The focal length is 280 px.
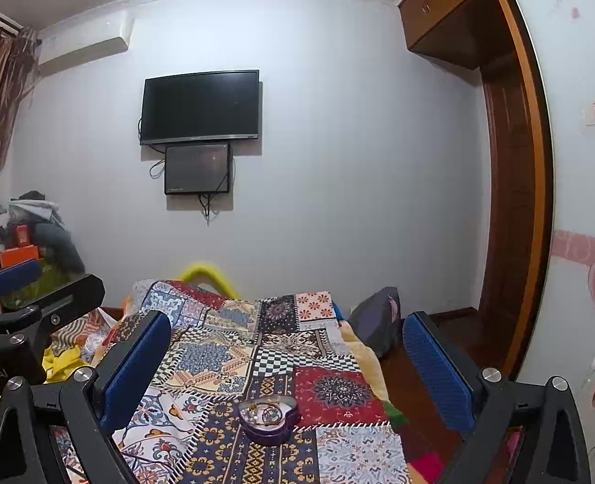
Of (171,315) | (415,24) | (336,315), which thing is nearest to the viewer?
(171,315)

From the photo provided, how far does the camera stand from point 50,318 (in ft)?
0.275

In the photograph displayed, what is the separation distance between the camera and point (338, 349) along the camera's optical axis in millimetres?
741

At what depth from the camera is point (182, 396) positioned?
445 millimetres

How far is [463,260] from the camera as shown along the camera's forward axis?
6.240 feet

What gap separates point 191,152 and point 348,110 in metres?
0.985

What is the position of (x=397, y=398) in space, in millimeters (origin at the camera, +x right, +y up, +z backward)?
(519, -799, -1223)

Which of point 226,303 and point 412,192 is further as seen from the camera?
point 412,192

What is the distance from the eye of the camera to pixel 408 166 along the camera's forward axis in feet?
5.648

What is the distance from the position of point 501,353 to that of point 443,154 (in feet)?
4.706

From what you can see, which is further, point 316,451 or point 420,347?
point 316,451

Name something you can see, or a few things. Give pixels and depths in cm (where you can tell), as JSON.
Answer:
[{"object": "bedspread", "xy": [274, 346]}, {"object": "dark bag", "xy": [377, 315], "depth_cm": 157.2}]

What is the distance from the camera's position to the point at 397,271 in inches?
72.01

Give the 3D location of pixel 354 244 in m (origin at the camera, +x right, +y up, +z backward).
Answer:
(0.356, -0.015, -1.752)

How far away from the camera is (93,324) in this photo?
3.110 feet

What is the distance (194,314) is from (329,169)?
1.180 metres

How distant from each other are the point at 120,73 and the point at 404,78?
6.417 ft

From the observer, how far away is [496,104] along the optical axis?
152.2cm
